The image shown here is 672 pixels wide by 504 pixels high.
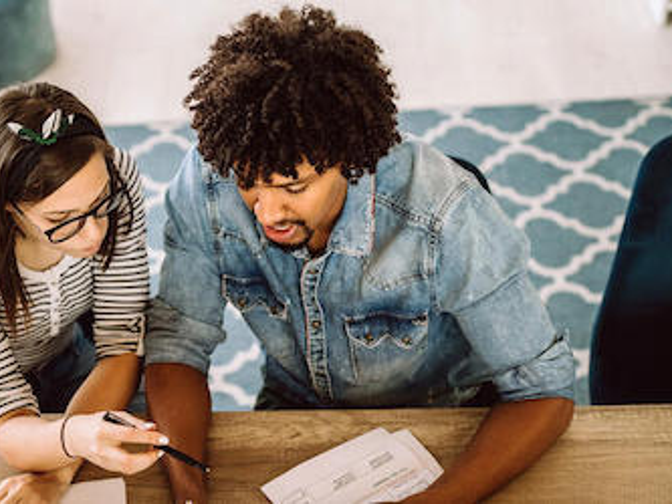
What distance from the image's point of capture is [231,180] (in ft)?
5.24

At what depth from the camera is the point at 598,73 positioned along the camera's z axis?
12.5 feet

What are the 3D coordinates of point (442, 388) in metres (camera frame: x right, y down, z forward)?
(0.17, 0.21, 1.83)

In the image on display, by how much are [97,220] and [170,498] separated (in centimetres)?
39

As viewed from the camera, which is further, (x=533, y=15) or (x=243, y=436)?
(x=533, y=15)

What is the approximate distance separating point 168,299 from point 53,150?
30cm

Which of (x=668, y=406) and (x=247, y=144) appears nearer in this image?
(x=247, y=144)

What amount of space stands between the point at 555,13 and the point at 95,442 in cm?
311

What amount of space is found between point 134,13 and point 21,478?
9.78ft

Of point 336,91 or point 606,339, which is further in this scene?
point 606,339

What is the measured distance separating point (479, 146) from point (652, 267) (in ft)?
5.29

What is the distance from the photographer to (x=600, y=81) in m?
3.76

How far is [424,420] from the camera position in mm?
1609

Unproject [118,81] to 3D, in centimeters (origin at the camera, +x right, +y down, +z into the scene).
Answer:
(-73, -57, 380)

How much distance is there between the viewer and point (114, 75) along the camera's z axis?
3.83 m

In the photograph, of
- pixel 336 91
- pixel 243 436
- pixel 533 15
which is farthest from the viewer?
pixel 533 15

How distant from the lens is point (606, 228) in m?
3.16

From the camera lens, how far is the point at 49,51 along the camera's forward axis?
3.83m

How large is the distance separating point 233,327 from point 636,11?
6.86 ft

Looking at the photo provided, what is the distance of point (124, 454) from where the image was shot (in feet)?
4.74

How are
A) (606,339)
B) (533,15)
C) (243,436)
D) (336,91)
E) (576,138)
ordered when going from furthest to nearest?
(533,15)
(576,138)
(606,339)
(243,436)
(336,91)

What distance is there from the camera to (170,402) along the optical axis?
62.8 inches

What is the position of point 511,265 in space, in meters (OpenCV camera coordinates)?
(0.23, 0.02, 1.53)
